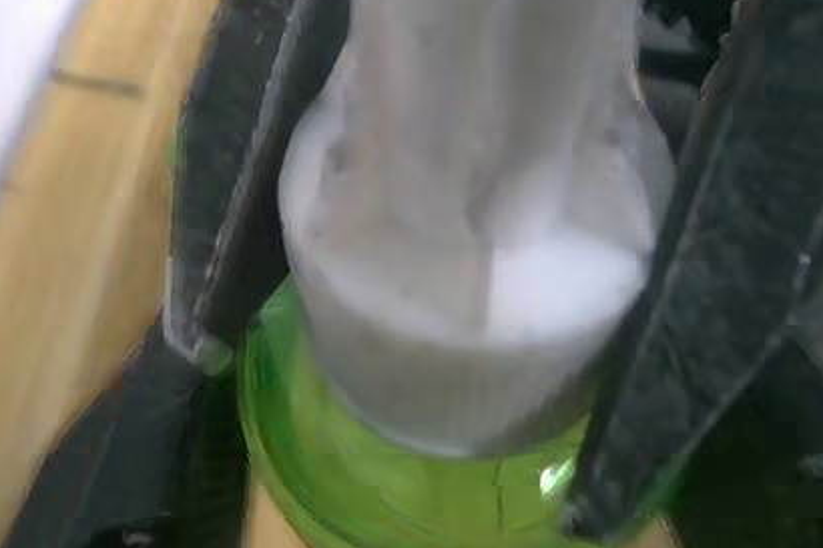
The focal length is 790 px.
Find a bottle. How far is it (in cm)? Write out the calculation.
Location: (422, 320)
Edge pixels: (283, 164), (657, 228)
Size in pixels = √((657 − 283)² + (228 − 164)²) = 379 px
Actual size ≈ 2.9 cm
Depth = focal length × actual size / size in pixels = 790 × 2.9 / 379 = 6.0 cm
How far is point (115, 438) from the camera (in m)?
0.065
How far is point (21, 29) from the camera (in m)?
0.371
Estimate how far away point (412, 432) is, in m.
0.065
